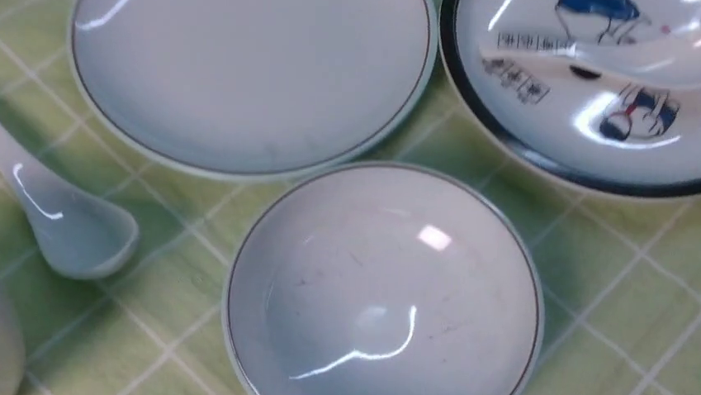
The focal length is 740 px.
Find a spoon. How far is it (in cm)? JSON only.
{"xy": [84, 228], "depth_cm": 33.1}
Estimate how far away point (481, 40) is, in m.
0.391
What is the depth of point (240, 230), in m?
0.350
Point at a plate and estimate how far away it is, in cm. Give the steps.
Position in the image: (249, 79)
Edge pixels: (78, 83), (425, 83)
Size in the image = 425 − 78 = 347 px
Actual size ≈ 16.5 cm
Depth = focal length × actual size ÷ size in the image = 740 × 16.5 ÷ 347 = 35.2 cm
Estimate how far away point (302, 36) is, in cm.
38.8
